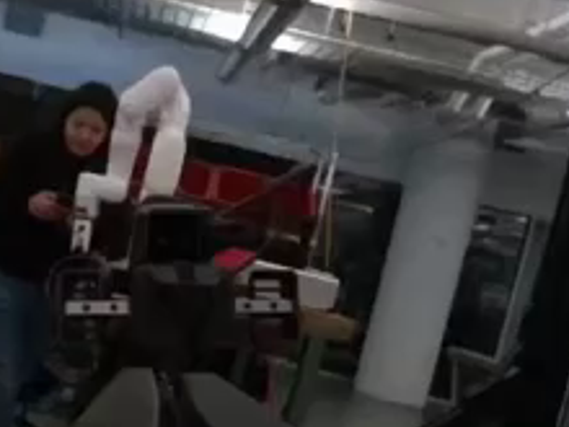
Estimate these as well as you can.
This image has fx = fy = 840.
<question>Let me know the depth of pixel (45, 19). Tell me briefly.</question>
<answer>Roughly 15.2 feet.</answer>
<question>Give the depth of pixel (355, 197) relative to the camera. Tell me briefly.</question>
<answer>I'd estimate 16.7 feet.</answer>
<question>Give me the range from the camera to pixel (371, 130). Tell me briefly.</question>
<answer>Looks like 16.9 feet.</answer>
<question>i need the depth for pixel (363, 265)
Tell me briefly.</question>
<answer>16.5 feet or so.</answer>
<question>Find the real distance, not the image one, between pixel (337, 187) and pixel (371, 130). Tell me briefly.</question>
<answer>It's about 1.3 feet.</answer>
